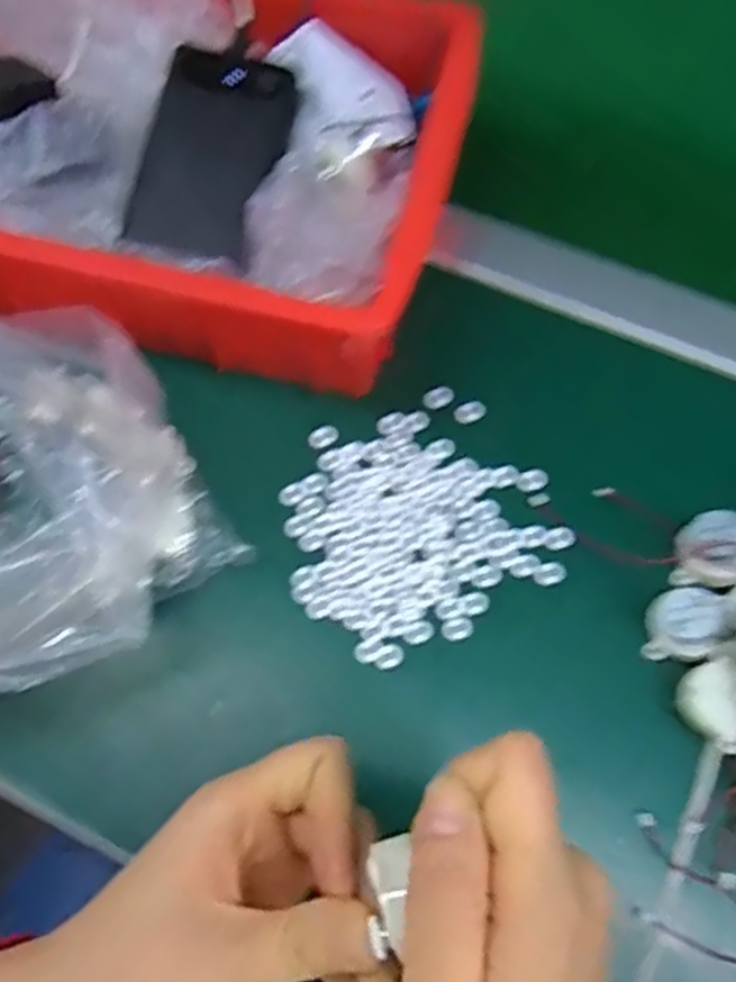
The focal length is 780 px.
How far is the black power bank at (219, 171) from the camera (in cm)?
42.4
